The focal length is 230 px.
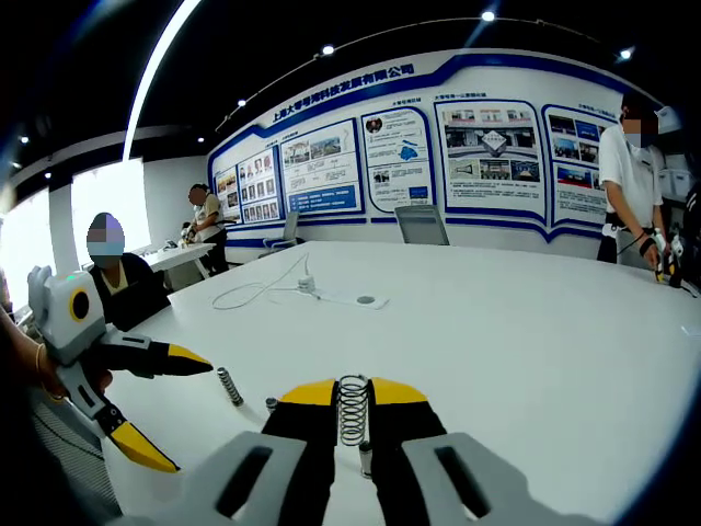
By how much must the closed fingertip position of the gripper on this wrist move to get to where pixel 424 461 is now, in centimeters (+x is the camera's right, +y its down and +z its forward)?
(1.5, -0.9, -8.0)

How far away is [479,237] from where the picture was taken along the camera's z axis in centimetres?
184.8

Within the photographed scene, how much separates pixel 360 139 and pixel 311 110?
0.834 metres

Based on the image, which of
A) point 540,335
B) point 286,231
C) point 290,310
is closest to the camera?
point 540,335

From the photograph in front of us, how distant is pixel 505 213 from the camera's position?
5.395ft

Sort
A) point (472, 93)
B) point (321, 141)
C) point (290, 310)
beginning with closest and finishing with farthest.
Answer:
point (290, 310) < point (472, 93) < point (321, 141)

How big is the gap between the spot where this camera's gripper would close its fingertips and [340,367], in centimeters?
19.8

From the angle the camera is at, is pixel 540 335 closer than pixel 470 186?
Yes

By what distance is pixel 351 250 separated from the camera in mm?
1019

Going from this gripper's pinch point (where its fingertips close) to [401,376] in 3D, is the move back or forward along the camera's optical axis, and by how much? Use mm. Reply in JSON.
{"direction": "forward", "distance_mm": 152}

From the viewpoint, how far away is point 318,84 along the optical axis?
2069mm

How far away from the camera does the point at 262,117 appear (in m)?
2.658

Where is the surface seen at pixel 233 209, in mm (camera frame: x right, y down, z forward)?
(-2184, -1111, 3650)

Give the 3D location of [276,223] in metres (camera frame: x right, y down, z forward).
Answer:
(-1.130, -0.698, 3.144)

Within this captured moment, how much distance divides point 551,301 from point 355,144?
2.297 metres

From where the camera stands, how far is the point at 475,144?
5.139ft

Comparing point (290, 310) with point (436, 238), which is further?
point (436, 238)

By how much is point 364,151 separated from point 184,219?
3.793 metres

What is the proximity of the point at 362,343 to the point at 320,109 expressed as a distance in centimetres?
274.8

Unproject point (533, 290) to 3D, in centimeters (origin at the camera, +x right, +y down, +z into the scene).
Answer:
(44.8, 4.9, 44.8)

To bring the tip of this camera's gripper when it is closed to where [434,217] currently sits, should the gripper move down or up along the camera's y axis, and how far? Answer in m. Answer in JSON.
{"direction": "up", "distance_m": 0.449}

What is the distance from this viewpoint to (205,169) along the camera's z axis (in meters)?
3.784

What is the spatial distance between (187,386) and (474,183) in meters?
2.163

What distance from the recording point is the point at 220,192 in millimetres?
3749

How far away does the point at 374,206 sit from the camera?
2.296m

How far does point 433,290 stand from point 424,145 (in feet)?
5.939

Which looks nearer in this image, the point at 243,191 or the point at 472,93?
the point at 472,93
